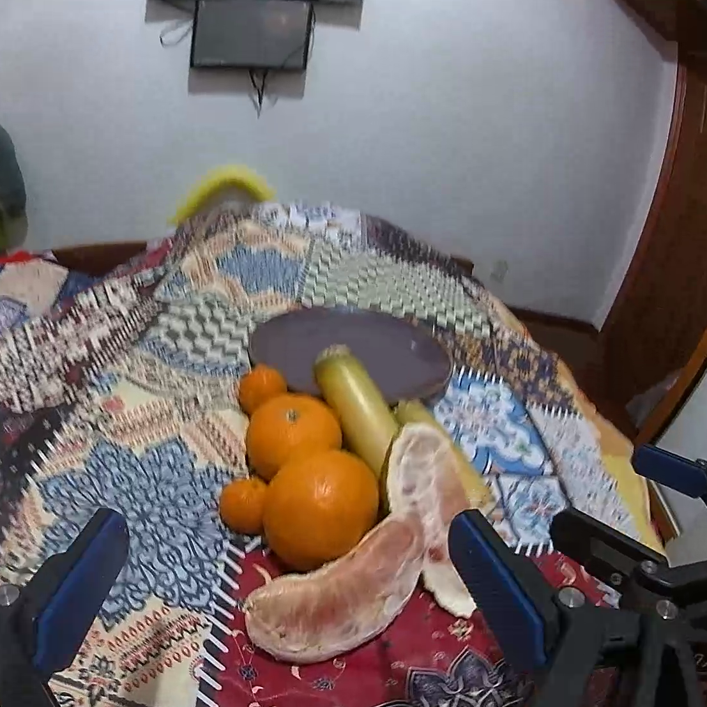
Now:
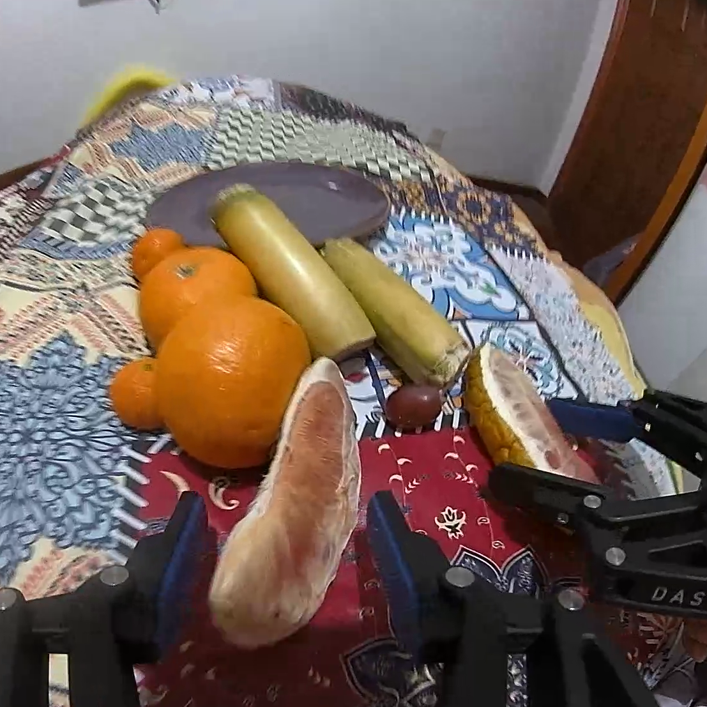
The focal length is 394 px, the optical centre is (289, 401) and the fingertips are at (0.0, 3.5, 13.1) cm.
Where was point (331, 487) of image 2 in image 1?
[374, 590]
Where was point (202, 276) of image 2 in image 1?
[304, 423]
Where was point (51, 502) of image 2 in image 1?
[163, 572]
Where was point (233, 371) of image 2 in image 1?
[328, 507]
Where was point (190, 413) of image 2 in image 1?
[291, 531]
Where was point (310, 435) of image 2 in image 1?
[376, 551]
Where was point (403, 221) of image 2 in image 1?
[461, 380]
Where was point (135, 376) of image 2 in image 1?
[244, 492]
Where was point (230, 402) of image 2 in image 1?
[322, 529]
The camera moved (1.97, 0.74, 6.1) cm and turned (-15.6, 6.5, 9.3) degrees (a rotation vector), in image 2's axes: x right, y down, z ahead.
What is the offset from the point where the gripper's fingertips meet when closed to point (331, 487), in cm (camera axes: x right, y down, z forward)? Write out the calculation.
In image 1: (374, 590)
Lens distortion: too large to triangulate
Estimated depth ≈ 13.0 cm
Right of the camera = (x - centre x) * depth / focal length = (331 - 289) * 13.0 / 394 = 1.4 cm
Down from the camera = (y - centre y) * depth / focal length = (487 - 401) * 13.0 / 394 = 2.8 cm
From the fingertips = (right, down, depth) - fingertips = (1.4, 2.8, 13.0) - (0.0, 3.5, 13.1) = (1.4, -0.7, -0.1) cm
Between the fingers? yes
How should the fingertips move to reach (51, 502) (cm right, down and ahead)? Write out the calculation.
In image 1: (163, 572)
Lens distortion: too large to triangulate
Estimated depth ≈ 13.5 cm
Right of the camera ≈ -9.7 cm
Down from the camera ≈ 4.1 cm
From the fingertips = (right, down, depth) - fingertips = (-9.7, 4.1, 13.5) - (0.0, 3.5, 13.1) = (-9.7, 0.6, 0.4) cm
Between the fingers? no
